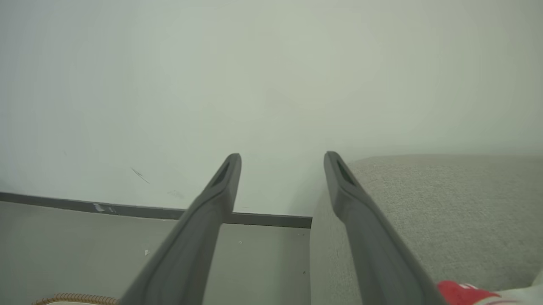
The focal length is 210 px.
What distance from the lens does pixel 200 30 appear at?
1.075 feet

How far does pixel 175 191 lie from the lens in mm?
470

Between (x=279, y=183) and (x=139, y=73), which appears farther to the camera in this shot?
(x=279, y=183)

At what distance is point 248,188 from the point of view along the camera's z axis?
18.63 inches

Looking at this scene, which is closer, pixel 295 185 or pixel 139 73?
pixel 139 73

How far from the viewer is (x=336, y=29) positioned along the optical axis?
1.081 feet

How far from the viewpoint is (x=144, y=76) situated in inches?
14.15

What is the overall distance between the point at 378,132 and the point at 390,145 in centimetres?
4.1

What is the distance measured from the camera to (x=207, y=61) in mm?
351

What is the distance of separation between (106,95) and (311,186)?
440 millimetres

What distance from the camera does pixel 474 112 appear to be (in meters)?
0.39

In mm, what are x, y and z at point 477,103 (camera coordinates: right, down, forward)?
(392, -123, 382)

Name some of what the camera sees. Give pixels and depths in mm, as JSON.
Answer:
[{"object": "pale wall", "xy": [272, 85], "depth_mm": 372}]

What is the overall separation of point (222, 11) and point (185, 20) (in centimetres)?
6.1

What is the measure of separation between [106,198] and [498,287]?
644 mm

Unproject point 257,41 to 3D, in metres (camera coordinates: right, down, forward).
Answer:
(-0.022, -0.208, 0.338)

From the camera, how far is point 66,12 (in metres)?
0.31
